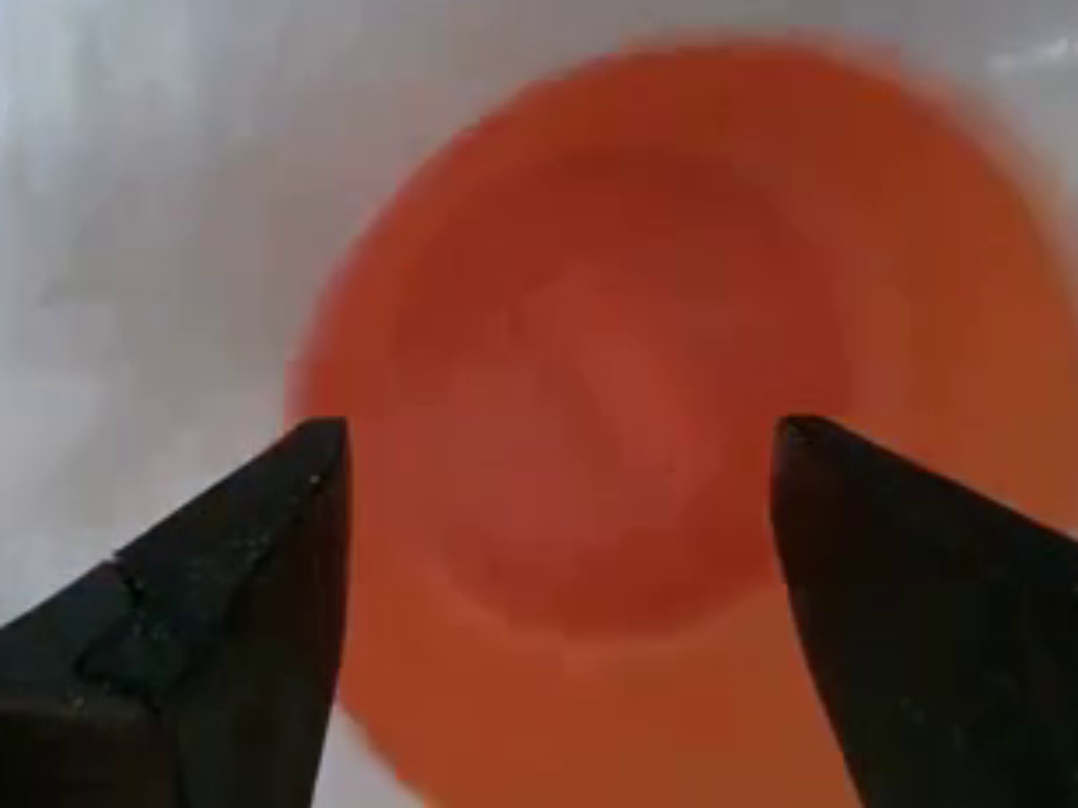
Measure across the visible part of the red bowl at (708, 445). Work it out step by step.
True size: about 15.3 cm
Edges: (403, 781), (947, 110)
Size in the image = sqrt((947 - 403)^2 + (781 - 110)^2) = 864 px
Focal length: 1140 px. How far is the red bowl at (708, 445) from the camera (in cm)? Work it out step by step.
Distance from the camera = focal length * true size / size in the image = 1140 * 15.3 / 864 = 20.2 cm
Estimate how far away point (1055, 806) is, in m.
0.064
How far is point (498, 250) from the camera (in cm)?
19.7
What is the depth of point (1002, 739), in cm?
6.9
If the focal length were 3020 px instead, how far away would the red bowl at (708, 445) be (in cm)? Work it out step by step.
Distance from the camera = focal length * true size / size in the image = 3020 * 15.3 / 864 = 53.5 cm
